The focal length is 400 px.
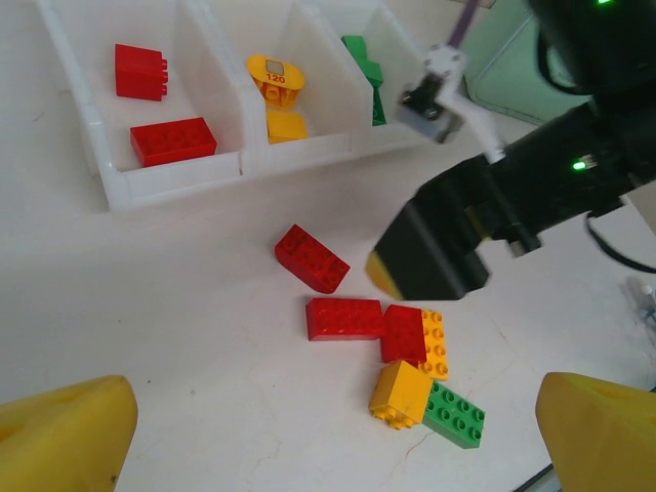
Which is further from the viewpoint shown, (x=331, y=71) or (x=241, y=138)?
(x=331, y=71)

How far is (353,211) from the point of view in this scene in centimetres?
41.6

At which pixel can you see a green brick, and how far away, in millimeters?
(454, 413), 333 millimeters

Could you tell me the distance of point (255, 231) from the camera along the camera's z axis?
0.361m

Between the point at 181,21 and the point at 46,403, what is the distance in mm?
375

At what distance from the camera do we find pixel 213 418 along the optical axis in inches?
11.02

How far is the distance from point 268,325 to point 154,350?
3.39 inches

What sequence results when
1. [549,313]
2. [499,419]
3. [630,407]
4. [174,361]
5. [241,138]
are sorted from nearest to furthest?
[630,407] < [174,361] < [241,138] < [499,419] < [549,313]

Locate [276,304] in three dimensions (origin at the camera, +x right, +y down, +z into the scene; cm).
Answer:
(-4.4, 4.9, 33.7)

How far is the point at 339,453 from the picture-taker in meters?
0.302

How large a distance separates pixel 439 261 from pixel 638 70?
0.389 feet

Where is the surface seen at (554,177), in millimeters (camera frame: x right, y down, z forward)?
(118, -35, 209)

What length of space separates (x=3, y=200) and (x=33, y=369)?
128mm

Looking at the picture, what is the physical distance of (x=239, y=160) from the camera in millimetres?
338

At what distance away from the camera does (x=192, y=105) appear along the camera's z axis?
39.5 centimetres

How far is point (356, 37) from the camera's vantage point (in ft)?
1.676

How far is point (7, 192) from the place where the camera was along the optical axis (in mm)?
295

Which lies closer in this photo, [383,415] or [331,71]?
[383,415]
